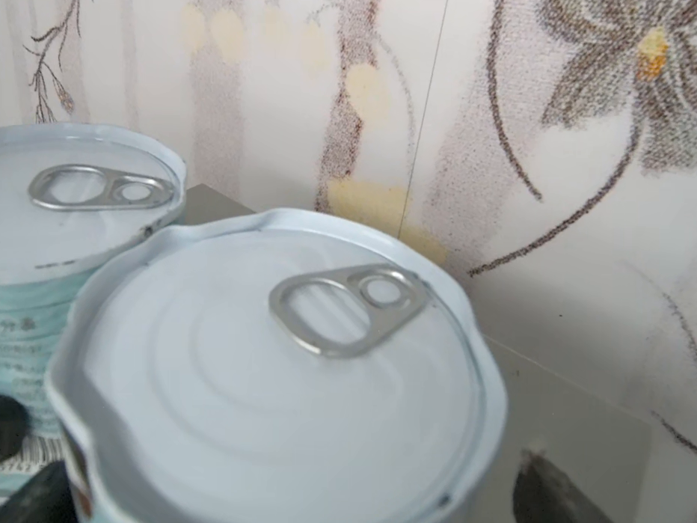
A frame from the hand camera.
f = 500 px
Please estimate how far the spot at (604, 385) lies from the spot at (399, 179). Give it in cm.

about 15.5cm

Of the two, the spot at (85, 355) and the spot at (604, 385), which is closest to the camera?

the spot at (85, 355)

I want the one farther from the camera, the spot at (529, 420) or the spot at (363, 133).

the spot at (363, 133)

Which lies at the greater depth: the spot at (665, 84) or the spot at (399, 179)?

the spot at (399, 179)

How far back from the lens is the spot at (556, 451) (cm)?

about 16.1cm

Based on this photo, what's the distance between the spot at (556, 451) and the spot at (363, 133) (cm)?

about 20.9cm

